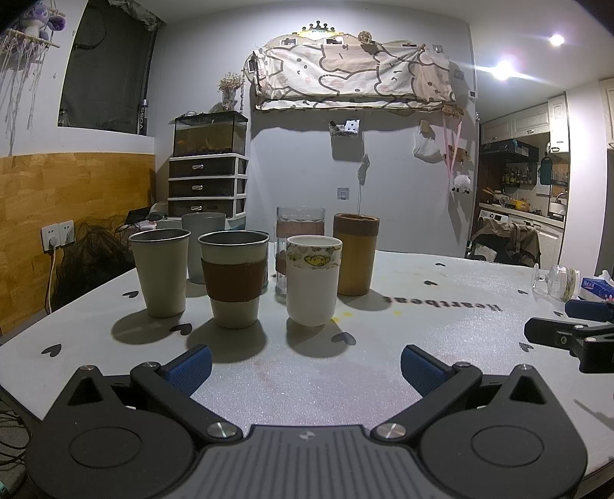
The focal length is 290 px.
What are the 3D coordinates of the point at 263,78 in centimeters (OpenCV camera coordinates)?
(-20.6, -96.3, 110.7)

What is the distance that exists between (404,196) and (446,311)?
1.007m

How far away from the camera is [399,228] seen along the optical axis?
1.327m

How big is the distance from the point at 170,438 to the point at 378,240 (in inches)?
54.34

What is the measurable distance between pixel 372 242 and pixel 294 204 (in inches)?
38.87

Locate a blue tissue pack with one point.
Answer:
[597,288]

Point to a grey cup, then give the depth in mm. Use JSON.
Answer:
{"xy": [203, 246], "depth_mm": 296}

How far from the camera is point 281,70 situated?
1.105 meters

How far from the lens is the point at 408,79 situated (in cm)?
105.0

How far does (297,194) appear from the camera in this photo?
1342mm

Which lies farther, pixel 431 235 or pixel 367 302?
pixel 431 235

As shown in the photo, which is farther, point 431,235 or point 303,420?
point 431,235

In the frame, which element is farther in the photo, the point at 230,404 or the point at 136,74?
the point at 136,74

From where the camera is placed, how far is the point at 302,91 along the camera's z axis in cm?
112.4

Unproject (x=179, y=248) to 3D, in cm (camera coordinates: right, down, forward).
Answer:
(-15.3, -3.8, 32.1)

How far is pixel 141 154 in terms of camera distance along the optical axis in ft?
3.987

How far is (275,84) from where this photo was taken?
1124 mm

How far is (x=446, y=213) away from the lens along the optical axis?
1.268 meters

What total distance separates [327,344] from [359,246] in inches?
6.91
